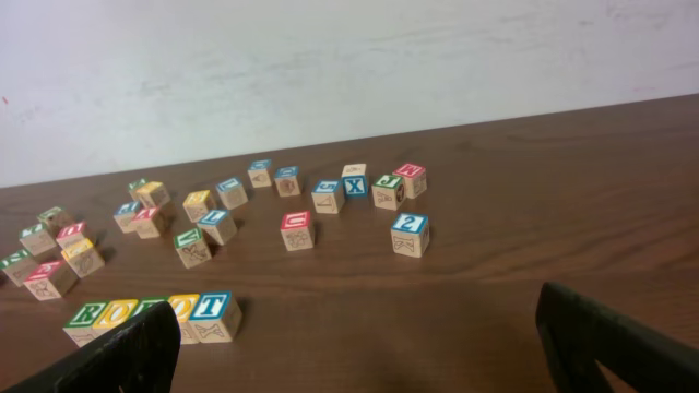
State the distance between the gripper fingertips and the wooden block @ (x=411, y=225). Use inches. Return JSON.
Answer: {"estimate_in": 10.1}
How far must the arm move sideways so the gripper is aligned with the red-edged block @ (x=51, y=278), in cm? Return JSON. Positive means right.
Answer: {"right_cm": -32.2}
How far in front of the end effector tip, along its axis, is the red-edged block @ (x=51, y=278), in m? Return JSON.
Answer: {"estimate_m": 0.236}
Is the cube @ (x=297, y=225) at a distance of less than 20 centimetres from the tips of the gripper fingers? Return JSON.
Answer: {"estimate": false}
